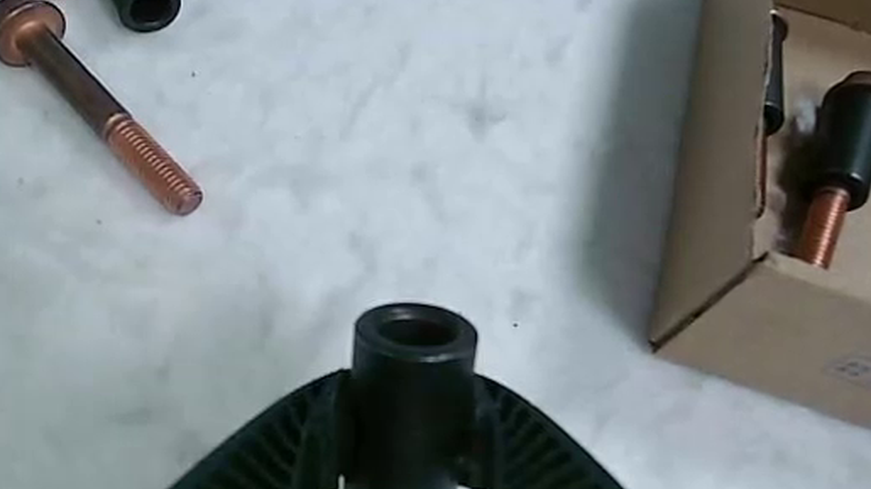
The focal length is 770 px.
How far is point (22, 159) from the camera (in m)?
0.20
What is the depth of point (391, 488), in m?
0.12
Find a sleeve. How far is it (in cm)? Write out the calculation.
Position in the image: (413, 454)
Edge pixels: (342, 428), (491, 428)
Size in the image = 491 - 342 = 149 px
Real size ~ 2.4 cm
Depth = focal length * real size / size in the image = 770 * 2.4 / 149 = 12.4 cm
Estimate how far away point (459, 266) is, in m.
0.20
